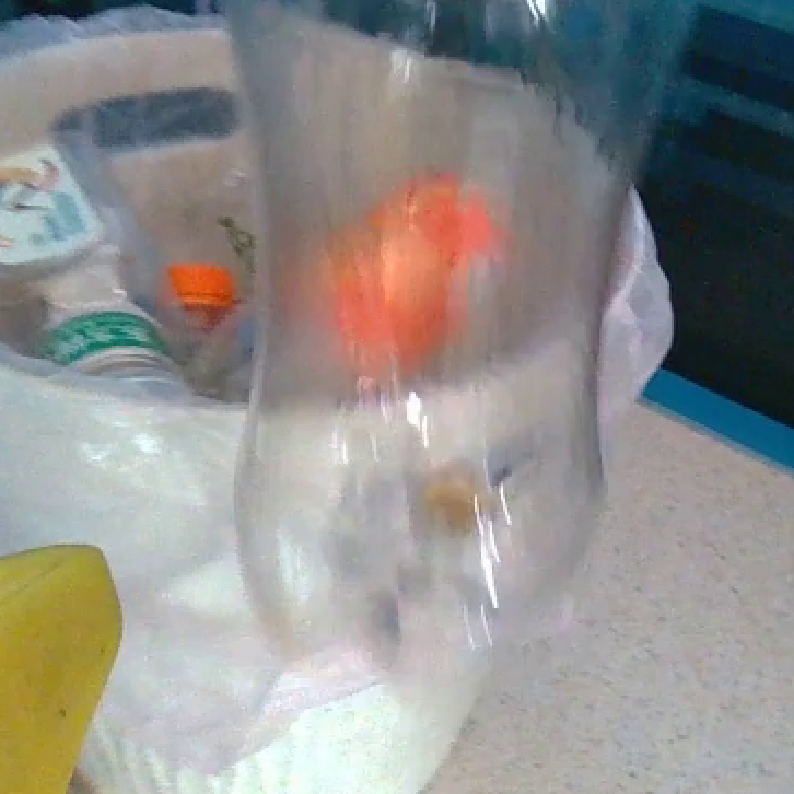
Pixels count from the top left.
Is the gripper currently to the right of the thin plastic liner at (42,453), so that it must move left? Write 1 for yes and 0 for no.
1

